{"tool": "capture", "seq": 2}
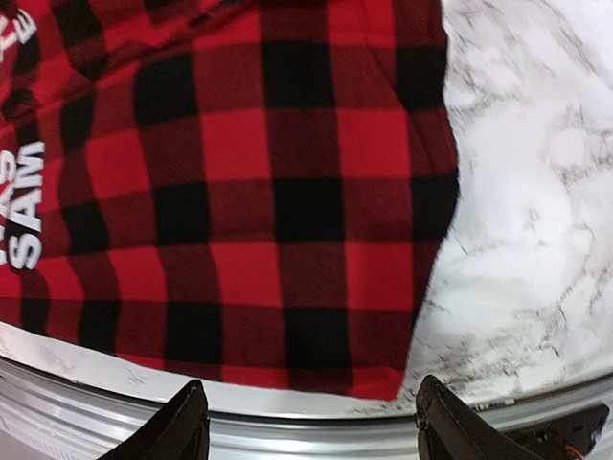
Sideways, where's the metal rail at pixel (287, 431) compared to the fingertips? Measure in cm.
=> left by 1.7 cm
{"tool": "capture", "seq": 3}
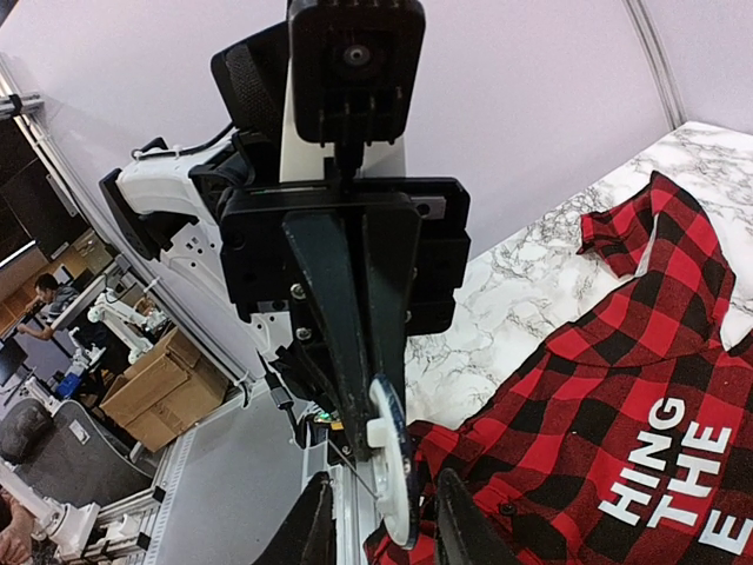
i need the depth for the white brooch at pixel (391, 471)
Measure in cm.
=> 8.2 cm
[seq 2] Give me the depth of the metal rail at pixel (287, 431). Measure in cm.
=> 22.1 cm
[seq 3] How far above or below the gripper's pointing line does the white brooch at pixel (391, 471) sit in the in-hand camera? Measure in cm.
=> up by 1.4 cm
